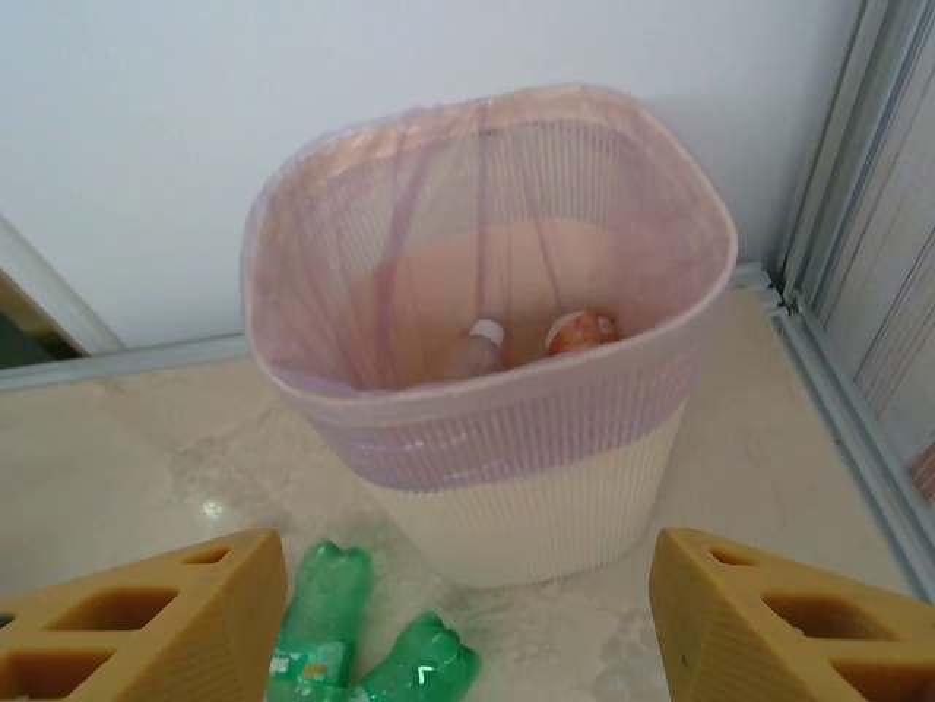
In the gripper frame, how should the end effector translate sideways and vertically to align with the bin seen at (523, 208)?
42mm to the right, 34mm down.
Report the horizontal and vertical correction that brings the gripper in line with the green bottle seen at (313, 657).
112mm to the left, 314mm down.
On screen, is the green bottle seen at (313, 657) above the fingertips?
No.
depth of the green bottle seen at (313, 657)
About 414mm.
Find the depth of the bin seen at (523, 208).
About 456mm.
